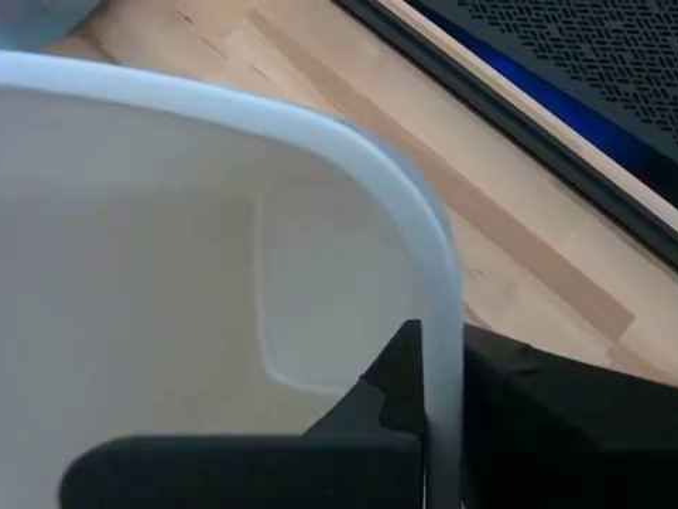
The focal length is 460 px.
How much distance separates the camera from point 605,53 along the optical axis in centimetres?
59.5

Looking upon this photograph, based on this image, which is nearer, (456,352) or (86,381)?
(456,352)

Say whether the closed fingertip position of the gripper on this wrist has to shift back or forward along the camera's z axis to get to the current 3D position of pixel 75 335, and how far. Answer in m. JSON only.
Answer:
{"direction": "forward", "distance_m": 0.061}

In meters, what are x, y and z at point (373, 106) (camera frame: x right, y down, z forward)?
(0.033, -0.138, 0.427)

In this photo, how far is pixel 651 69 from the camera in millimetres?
583

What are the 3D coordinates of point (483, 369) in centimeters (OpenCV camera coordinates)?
(2.4, 1.9, 7.3)

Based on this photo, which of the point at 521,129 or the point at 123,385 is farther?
the point at 521,129

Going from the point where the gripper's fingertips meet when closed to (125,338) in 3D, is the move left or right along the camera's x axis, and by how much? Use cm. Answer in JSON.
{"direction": "left", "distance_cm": 9.9}

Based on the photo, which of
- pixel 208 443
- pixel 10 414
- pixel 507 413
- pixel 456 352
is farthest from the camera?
pixel 10 414

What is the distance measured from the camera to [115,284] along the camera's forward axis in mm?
170

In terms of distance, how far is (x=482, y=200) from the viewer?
0.40 m

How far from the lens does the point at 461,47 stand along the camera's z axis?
0.41 m

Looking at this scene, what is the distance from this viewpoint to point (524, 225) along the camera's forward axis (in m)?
0.39

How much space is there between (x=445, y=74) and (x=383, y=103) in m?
0.06

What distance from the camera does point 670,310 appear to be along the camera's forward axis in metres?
0.37

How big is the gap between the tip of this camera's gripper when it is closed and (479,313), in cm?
29.9

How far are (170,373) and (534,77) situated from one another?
62.3 cm

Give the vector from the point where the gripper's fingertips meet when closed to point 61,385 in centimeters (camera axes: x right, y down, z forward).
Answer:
(-11.8, 2.7, 6.1)

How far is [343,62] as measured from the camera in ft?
1.44

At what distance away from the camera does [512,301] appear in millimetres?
384

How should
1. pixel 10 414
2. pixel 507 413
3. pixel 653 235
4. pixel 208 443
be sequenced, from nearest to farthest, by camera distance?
pixel 208 443 < pixel 507 413 < pixel 10 414 < pixel 653 235

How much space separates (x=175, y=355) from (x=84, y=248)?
51 millimetres

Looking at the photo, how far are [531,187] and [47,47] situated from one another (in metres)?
0.49

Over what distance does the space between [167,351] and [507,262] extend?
0.30 metres

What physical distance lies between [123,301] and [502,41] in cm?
62.6

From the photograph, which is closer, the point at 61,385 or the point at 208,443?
the point at 208,443

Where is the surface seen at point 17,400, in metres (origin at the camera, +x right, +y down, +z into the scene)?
(-0.109, 0.050, 0.165)
